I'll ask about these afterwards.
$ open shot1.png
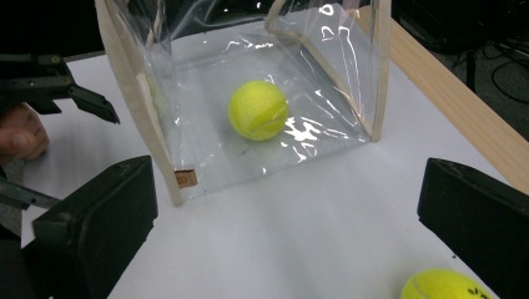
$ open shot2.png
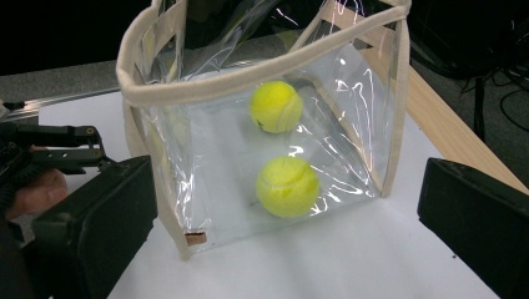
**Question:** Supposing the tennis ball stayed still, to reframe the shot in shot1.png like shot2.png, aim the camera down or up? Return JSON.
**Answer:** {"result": "up"}

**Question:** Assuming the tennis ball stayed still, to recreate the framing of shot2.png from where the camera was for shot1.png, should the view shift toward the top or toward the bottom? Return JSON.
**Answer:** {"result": "toward the top"}

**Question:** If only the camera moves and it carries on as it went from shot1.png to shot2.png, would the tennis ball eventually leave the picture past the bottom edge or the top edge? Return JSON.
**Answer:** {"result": "the bottom edge"}

